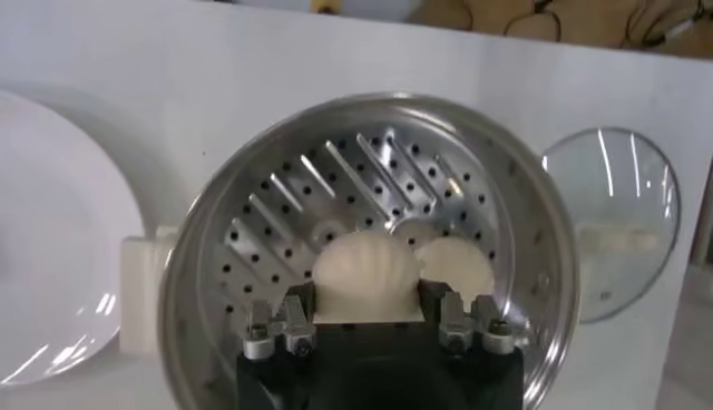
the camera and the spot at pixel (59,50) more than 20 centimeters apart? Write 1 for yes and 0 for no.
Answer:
1
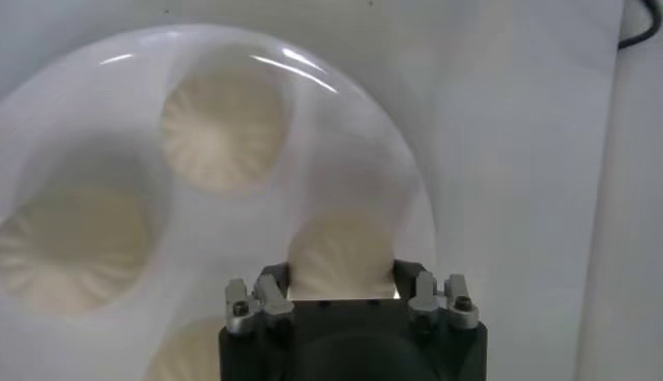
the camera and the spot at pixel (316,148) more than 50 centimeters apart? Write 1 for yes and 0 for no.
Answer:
0
